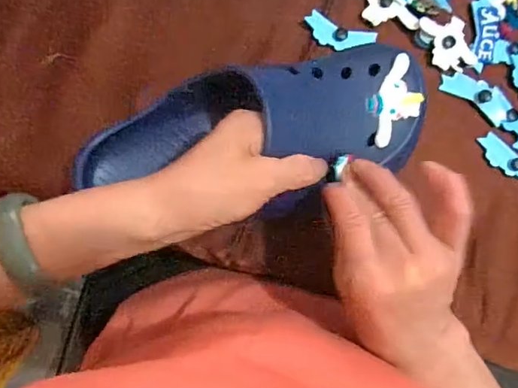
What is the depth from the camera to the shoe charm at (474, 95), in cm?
40.3
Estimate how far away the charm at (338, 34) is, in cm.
39.7
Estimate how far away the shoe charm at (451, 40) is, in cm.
40.5
